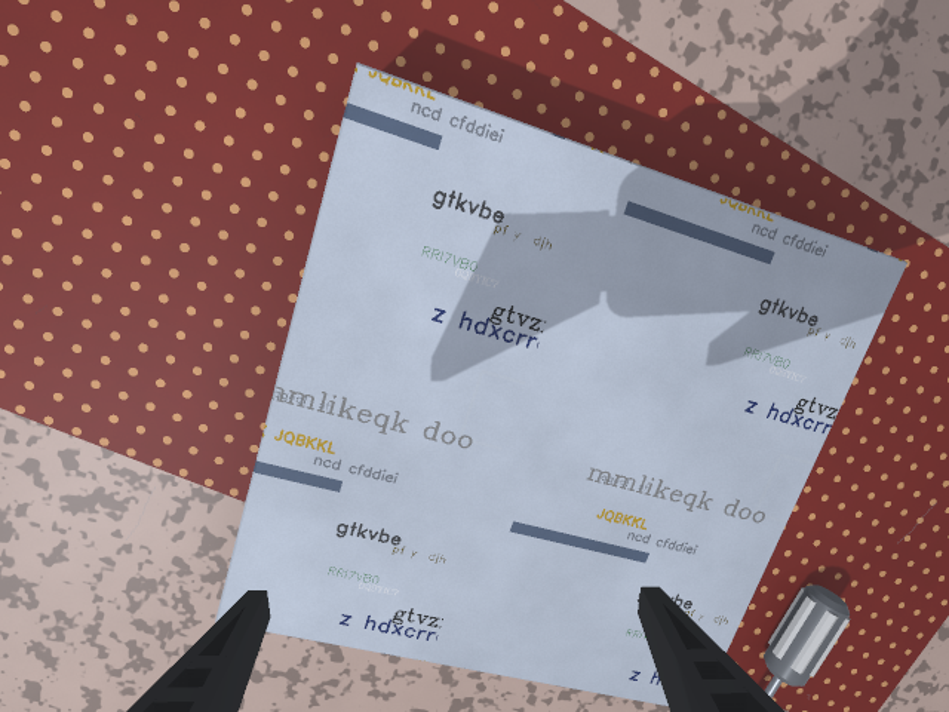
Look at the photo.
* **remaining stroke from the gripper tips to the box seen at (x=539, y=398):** 8.8 centimeters.
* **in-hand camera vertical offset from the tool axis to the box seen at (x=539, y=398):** Up: 1.6 centimeters.
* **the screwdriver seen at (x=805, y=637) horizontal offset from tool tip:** Right: 17.3 centimeters.
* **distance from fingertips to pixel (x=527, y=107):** 18.6 centimeters.
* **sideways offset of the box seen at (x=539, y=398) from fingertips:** Right: 3.2 centimeters.
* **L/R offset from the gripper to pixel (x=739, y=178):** Right: 12.2 centimeters.
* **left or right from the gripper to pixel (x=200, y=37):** Left.
